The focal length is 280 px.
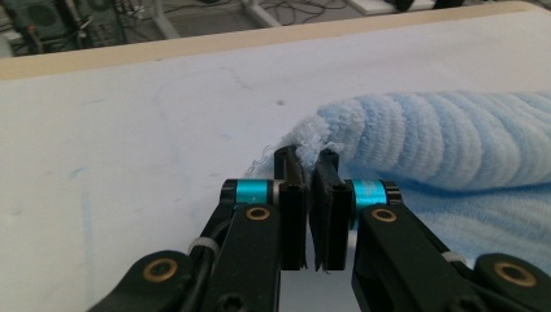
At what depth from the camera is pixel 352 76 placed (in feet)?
0.90

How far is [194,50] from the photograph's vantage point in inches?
11.02

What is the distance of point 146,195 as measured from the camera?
0.546ft

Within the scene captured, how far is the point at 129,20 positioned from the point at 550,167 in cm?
197.1

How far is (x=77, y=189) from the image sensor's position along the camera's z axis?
166 mm

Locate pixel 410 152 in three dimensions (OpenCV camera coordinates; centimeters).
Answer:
(6.0, -0.1, 12.7)

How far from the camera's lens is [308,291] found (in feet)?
0.46

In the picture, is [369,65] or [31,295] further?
[369,65]

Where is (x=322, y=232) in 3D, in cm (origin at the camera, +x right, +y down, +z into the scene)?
(1.4, 2.3, 8.4)

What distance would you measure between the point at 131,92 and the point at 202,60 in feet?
0.24

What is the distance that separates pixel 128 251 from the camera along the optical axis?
144 mm

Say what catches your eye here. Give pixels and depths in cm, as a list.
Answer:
- towel [448, 139]: 13.8 cm

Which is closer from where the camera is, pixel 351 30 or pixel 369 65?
pixel 369 65

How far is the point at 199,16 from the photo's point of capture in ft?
5.85

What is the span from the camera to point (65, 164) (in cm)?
17.6

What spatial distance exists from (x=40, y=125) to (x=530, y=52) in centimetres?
51.5

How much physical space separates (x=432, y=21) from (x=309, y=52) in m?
0.22

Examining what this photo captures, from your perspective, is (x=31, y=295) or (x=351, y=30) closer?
(x=31, y=295)
